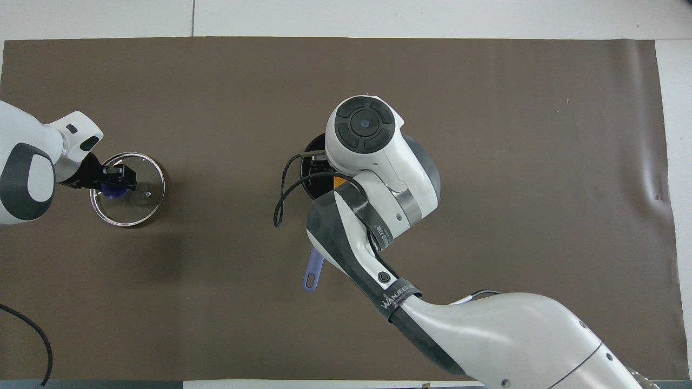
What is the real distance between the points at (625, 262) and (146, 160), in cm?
112.2
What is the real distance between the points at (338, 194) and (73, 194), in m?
0.737
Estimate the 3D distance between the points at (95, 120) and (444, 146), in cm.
82.8
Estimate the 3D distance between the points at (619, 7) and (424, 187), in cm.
87.7
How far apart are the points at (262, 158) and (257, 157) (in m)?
0.013
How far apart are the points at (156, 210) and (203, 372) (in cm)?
37.4
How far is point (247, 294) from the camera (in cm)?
83.7
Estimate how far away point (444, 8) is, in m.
0.915
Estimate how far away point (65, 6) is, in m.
0.921
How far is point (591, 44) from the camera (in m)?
0.894
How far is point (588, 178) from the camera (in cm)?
85.3
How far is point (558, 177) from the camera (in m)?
0.854
